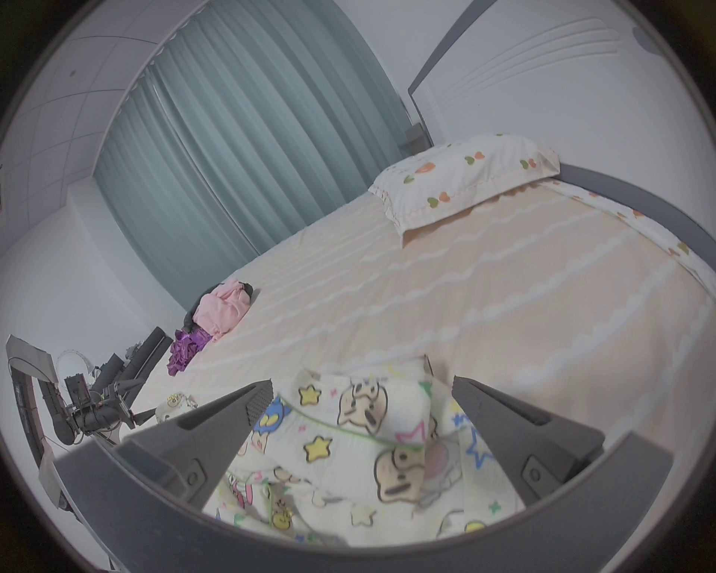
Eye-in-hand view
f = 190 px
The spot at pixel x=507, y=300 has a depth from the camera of 16.7cm.
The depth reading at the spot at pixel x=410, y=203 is 34.6cm.
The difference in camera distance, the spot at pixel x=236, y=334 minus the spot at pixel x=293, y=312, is 7.2cm.
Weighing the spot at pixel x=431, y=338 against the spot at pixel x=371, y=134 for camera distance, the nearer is the spot at pixel x=431, y=338.
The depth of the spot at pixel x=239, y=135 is 109.4cm.
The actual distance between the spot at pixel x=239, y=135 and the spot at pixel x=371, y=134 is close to 100.8cm.
